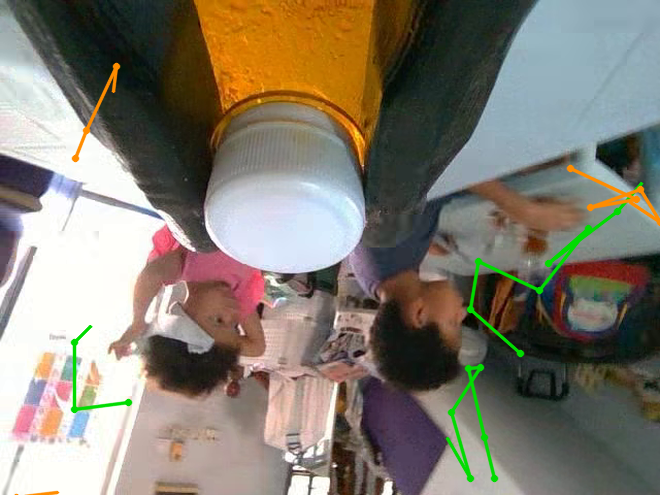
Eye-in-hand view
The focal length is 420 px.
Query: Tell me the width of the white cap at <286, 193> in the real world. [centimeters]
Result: 2.5
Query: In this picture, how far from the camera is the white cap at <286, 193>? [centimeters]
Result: 6.3
